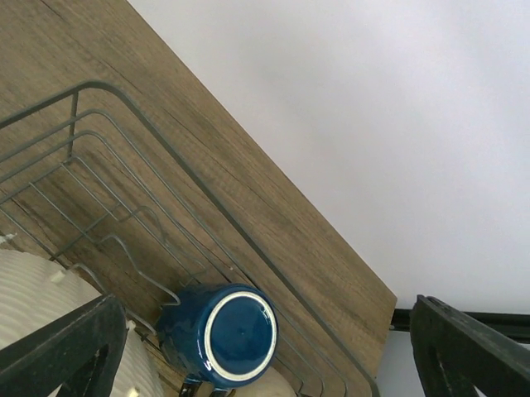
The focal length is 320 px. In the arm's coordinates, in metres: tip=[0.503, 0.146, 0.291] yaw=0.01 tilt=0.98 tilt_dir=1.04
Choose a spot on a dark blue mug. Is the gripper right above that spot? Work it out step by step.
Dark blue mug: at (218, 337)
Going straight down, the gripper lands at: (92, 314)
Gap right in the picture: about 0.075 m
Gap up in the picture: about -0.016 m
Picture right, in the arm's axes = (cos(yaw), sin(yaw)) = (cos(0.01), sin(0.01)) = (1.000, 0.010)
Picture up, in the arm's axes = (-sin(yaw), cos(yaw)) = (-0.010, 1.000)
Move = gap right * picture right + gap up * picture up = 0.075 * (1.000, 0.010) + (-0.016) * (-0.010, 1.000) = (0.075, -0.015) m
Target = tip + move = (0.503, 0.146) + (0.075, -0.015) = (0.578, 0.131) m
Distance to move = sqrt(0.075^2 + (-0.015)^2) = 0.076 m
Lined up (within 0.02 m)? 0.076 >= 0.02, so no
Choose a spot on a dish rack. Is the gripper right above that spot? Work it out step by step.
Dish rack: at (93, 200)
Going straight down, the gripper lands at: (92, 314)
Gap right in the picture: about -0.020 m
Gap up in the picture: about 0.107 m
Picture right, in the arm's axes = (cos(yaw), sin(yaw)) = (cos(0.01), sin(0.01)) = (1.000, 0.010)
Picture up, in the arm's axes = (-sin(yaw), cos(yaw)) = (-0.010, 1.000)
Move = gap right * picture right + gap up * picture up = -0.020 * (1.000, 0.010) + 0.107 * (-0.010, 1.000) = (-0.021, 0.107) m
Target = tip + move = (0.503, 0.146) + (-0.021, 0.107) = (0.482, 0.253) m
Distance to move = sqrt((-0.021)^2 + 0.107^2) = 0.109 m
Lined up (within 0.02 m)? 0.109 >= 0.02, so no
